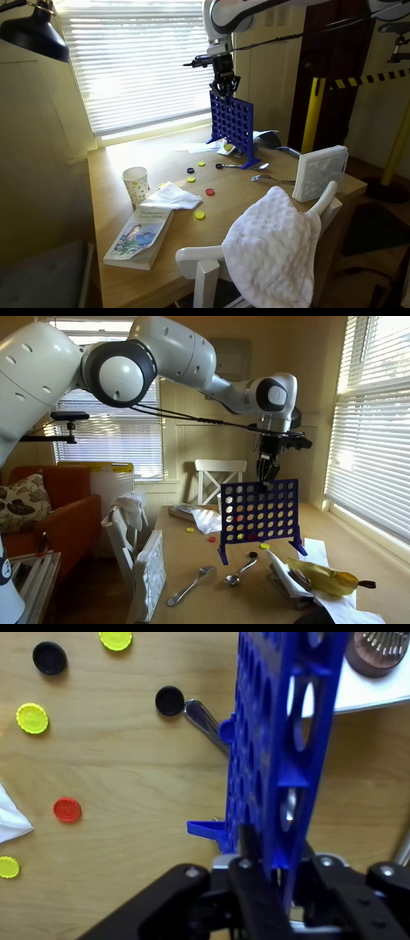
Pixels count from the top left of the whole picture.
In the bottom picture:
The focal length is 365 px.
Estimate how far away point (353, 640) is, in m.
0.33
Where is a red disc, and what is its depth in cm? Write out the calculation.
Location: (67, 810)
Edge pixels: (57, 800), (77, 821)
Apparent size = √((77 − 57)² + (821 − 800)²) = 29 px
Physical size ≈ 3.5 cm
Distance from the camera = focal length × physical size / apparent size = 365 × 3.5 / 29 = 44.1 cm
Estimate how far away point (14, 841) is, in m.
0.46
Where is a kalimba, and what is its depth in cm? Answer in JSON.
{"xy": [372, 654], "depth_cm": 32.6}
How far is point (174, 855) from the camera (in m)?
0.49
